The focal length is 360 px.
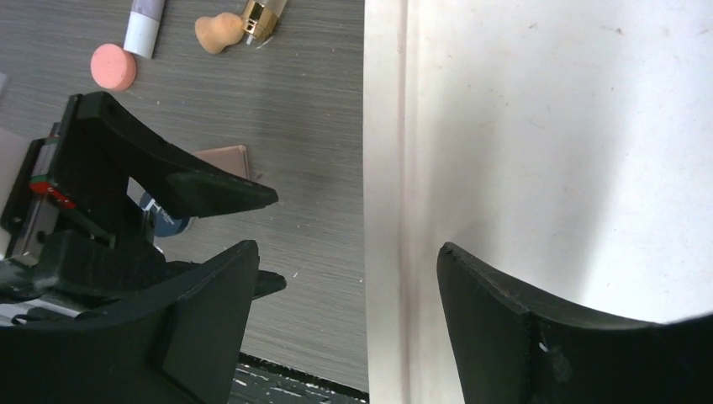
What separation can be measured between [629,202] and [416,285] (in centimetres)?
8.5

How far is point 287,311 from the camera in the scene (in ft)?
1.426

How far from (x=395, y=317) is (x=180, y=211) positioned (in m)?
0.173

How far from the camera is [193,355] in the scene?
89mm

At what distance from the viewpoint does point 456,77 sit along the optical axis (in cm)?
14.5

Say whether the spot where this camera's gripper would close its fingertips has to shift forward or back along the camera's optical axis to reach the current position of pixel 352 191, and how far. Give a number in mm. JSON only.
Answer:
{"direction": "forward", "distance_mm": 256}

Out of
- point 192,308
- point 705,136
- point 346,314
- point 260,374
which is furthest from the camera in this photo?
point 260,374

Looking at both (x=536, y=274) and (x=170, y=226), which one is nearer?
(x=536, y=274)

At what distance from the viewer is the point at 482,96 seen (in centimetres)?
14.3

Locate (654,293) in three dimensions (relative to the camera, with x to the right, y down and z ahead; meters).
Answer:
(0.111, 0.032, 0.131)

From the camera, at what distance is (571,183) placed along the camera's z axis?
5.37 inches

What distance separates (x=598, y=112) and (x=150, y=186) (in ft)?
0.768

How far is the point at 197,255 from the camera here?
1.503 ft

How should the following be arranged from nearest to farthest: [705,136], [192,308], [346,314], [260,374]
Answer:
[192,308] < [705,136] < [346,314] < [260,374]

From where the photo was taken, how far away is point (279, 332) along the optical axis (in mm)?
439

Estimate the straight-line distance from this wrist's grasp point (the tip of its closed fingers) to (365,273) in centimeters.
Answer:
1.3

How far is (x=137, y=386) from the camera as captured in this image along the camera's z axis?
66 mm

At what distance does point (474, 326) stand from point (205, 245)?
16.21 inches

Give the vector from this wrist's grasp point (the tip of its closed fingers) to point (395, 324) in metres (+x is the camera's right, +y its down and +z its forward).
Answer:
(0.021, 0.031, 0.001)

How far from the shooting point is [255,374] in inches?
17.74

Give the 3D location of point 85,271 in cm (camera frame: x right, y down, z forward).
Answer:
(-11.0, 2.7, 14.8)

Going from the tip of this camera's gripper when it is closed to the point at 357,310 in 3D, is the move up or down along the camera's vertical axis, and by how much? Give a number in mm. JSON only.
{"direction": "down", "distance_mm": 100}

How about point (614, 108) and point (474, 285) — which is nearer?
point (474, 285)

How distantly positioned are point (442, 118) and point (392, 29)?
0.132 ft

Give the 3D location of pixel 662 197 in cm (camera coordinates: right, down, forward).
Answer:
(11.1, -0.3, 12.9)

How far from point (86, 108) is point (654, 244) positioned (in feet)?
0.838
